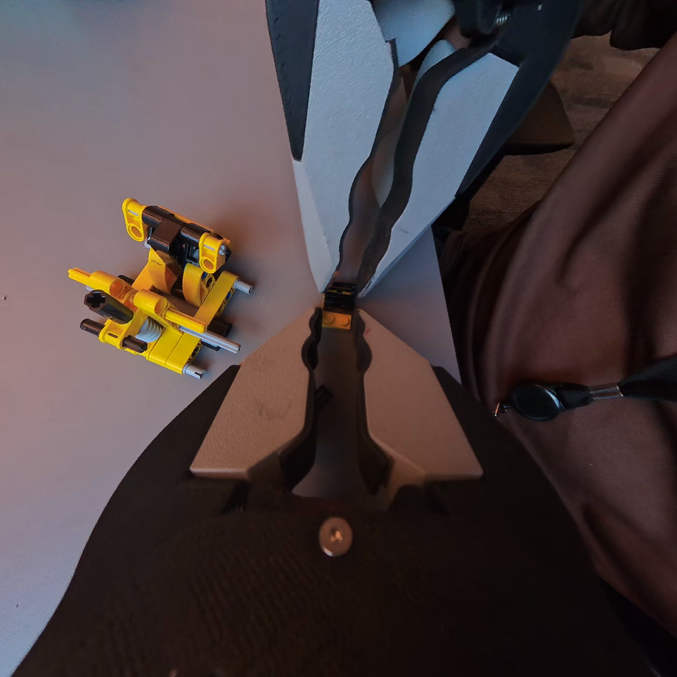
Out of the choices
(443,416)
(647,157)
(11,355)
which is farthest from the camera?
(647,157)

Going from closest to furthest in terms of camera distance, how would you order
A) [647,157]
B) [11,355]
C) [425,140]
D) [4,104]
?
[425,140]
[11,355]
[4,104]
[647,157]

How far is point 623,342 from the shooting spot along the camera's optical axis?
0.179 metres

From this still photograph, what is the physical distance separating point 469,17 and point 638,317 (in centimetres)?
18.6

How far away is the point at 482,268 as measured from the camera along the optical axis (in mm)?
280

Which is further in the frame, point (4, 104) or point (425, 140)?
point (4, 104)

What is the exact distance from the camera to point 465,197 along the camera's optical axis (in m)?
0.405

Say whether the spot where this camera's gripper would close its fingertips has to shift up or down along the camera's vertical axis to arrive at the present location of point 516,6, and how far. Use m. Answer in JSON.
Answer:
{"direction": "up", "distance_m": 0.081}

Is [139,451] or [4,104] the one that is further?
[4,104]

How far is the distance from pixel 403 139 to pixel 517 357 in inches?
7.56

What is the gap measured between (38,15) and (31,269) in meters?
0.166

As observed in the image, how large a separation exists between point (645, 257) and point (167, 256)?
25.7 centimetres

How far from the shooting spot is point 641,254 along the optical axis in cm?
17.1

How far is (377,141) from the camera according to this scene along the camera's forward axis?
98 mm

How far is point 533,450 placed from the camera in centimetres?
22.6

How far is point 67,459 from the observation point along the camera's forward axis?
0.120 m

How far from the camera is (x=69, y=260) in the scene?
0.457 ft

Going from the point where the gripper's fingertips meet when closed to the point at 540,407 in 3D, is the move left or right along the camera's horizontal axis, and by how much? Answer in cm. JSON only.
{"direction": "right", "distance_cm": 14.8}

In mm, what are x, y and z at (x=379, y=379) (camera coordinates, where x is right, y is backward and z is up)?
(13, -89, -13)

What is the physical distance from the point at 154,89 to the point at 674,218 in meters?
0.308

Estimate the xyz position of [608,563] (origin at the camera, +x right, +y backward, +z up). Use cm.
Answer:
(19.4, -20.3, -16.1)

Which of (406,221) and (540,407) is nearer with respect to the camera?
(406,221)

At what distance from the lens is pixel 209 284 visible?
0.456 ft

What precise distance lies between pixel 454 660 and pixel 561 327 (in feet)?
0.753

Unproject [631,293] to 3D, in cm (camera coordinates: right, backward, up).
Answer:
(18.1, -17.6, 2.8)

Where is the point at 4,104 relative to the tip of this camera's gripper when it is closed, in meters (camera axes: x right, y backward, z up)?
(-0.179, 0.000, 0.111)

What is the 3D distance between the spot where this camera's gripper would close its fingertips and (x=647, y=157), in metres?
0.212
